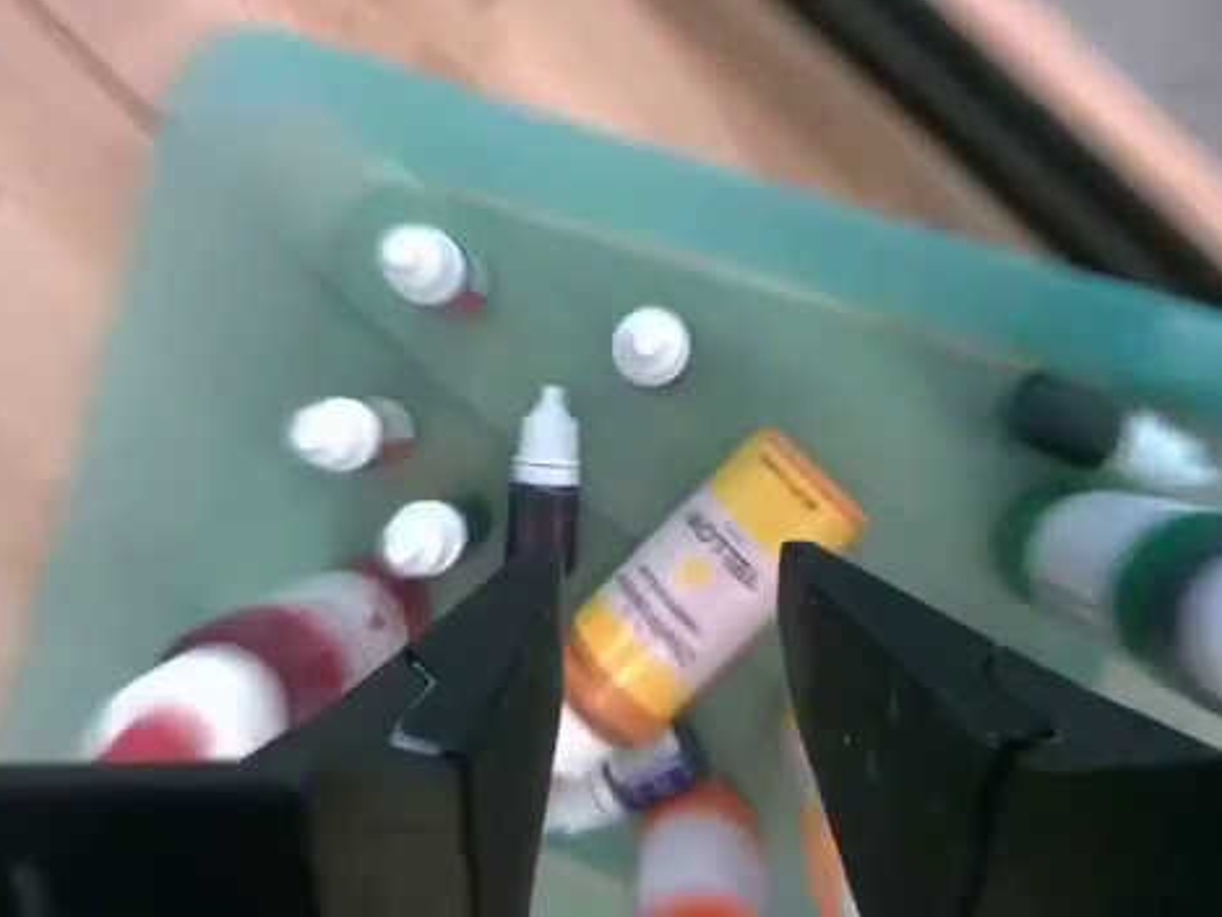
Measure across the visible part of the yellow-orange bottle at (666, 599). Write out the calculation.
Physical span ~ 3.2 cm
Edge pixels: (629, 562), (726, 660)
Apparent span = sqrt((726 - 629)**2 + (660 - 562)**2) = 138 px
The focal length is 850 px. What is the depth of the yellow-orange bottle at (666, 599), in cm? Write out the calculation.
Depth = focal length * physical span / apparent span = 850 * 3.2 / 138 = 19.7 cm
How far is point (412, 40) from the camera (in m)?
0.230
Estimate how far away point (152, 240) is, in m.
0.238
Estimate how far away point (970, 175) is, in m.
0.218
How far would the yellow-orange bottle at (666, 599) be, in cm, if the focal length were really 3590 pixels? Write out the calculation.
Depth = focal length * physical span / apparent span = 3590 * 3.2 / 138 = 83.2 cm
